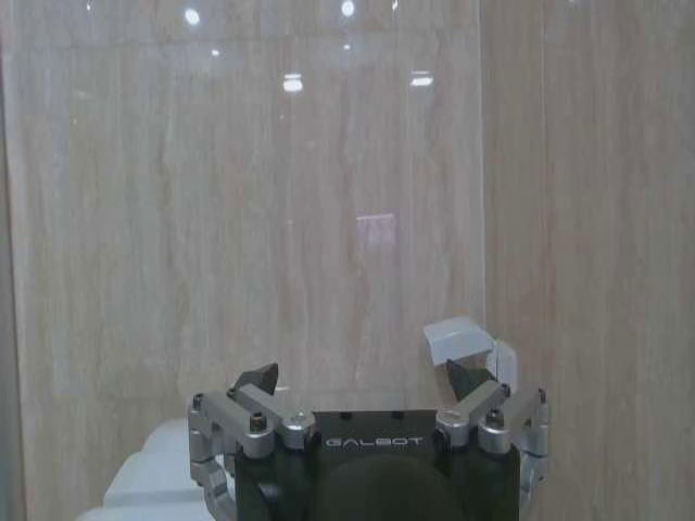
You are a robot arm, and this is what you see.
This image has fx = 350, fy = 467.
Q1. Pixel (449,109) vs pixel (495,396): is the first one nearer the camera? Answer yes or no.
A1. no

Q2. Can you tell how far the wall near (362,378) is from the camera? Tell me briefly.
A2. The depth of the wall near (362,378) is 75.9 centimetres.

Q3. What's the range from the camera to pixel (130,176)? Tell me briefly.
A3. Measured from the camera, pixel (130,176) is 77.9 centimetres away.

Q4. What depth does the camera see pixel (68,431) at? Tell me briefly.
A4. From the lens, pixel (68,431) is about 75.3 centimetres away.

